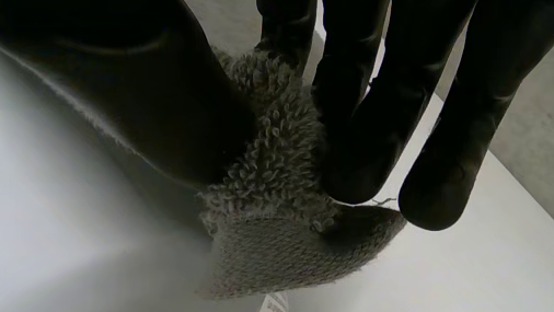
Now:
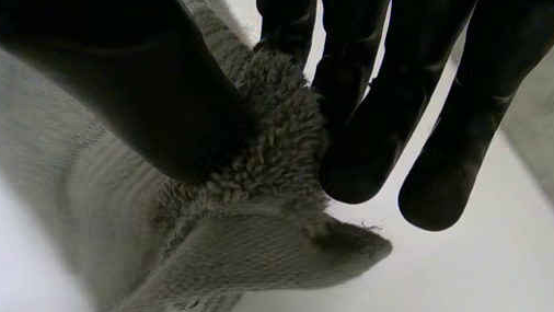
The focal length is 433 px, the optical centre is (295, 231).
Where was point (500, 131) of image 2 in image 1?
hidden
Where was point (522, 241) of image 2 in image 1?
[507, 202]
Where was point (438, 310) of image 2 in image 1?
[464, 265]
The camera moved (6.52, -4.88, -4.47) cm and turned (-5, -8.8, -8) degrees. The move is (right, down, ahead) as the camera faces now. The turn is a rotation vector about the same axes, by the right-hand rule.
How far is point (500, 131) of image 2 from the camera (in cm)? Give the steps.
Match in image 1: hidden, so can't triangulate
Estimated depth: about 61.1 cm
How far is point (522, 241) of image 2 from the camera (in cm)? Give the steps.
Match in image 1: (507, 202)
Lens distortion: small
With the camera's turn undone = (507, 202) rotated by (5, 8.8, 8) degrees = (604, 197)
Parallax in x = 604 - 522 = 82 px
Pixels from centre = 604 - 295 = 309 px
Depth = (focal length * move right - pixels from centre * move ahead) / parallax = (433 * 6.52 - 309 * (-4.47)) / 82 = (2823.16 - (-1381.23)) / 82 = 4204.39 / 82 = 51.3 cm
